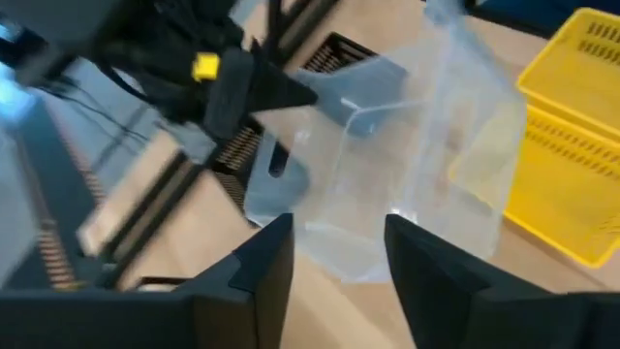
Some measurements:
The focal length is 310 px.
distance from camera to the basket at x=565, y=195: 34 cm
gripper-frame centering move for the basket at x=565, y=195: 26 cm to the right and 8 cm down
